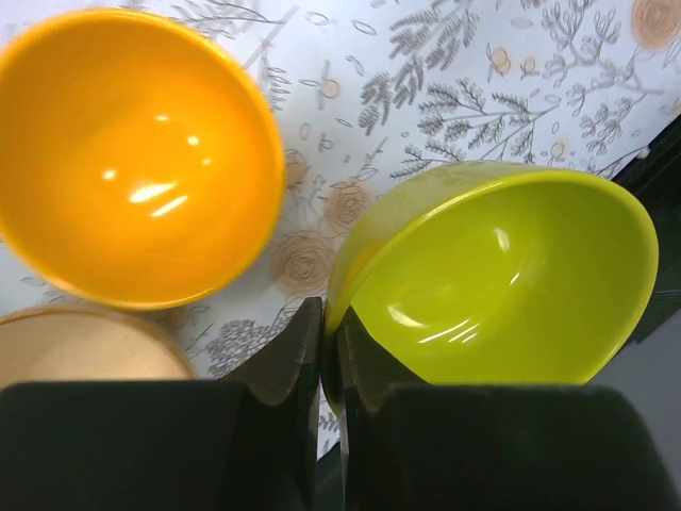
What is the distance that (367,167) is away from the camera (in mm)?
234

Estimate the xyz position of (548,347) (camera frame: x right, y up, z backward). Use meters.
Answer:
(0.087, -0.035, -0.167)

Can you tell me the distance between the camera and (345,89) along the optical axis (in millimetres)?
219

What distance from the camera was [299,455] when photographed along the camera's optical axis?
0.081 metres

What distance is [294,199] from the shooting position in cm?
23.0

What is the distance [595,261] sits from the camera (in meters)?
0.148

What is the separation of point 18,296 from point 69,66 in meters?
0.127

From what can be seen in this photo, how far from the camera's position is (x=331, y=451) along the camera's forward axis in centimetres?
28.7

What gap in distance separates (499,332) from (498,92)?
143mm

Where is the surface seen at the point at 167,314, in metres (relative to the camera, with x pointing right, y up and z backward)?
(-0.092, -0.031, -0.233)

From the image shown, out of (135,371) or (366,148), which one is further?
(366,148)

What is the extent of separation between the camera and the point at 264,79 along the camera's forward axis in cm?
20.9

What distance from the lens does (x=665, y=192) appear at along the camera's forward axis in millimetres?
282

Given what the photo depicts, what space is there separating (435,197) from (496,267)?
0.082 metres

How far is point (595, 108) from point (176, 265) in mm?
261

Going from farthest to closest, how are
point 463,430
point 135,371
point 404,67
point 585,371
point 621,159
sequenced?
1. point 621,159
2. point 404,67
3. point 135,371
4. point 585,371
5. point 463,430

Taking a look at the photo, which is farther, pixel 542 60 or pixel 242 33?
pixel 542 60
